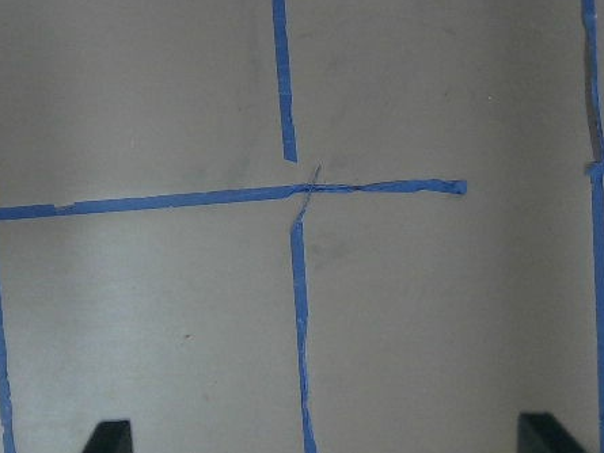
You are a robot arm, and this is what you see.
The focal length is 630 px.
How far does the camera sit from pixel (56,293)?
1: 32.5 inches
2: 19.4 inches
2: 19.4 inches
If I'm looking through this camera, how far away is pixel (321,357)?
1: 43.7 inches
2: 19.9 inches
2: 19.9 inches
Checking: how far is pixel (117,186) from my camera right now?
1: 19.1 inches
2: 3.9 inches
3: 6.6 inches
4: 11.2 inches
1: 19.1 inches
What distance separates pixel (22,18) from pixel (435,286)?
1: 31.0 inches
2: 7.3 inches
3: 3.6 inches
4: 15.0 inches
4: 15.0 inches
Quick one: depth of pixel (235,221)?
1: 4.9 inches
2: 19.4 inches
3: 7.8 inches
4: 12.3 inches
2: 19.4 inches
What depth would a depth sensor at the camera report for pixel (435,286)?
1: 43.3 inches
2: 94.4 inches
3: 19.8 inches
3: 19.8 inches
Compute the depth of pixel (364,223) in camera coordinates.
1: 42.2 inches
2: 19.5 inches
2: 19.5 inches
